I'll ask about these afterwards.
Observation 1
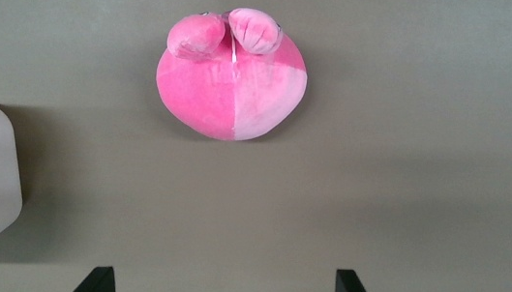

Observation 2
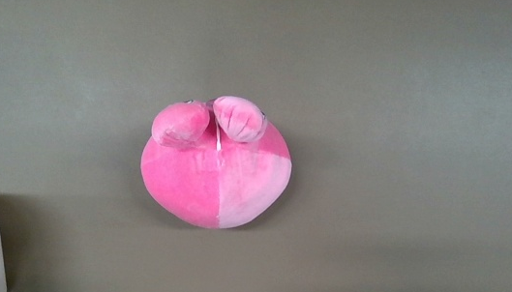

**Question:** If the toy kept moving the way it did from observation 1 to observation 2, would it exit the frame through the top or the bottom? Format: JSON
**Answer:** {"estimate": "the bottom"}

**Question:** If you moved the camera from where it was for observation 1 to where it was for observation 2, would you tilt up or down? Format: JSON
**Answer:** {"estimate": "up"}

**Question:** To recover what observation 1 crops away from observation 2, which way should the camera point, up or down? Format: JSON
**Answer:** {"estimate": "up"}

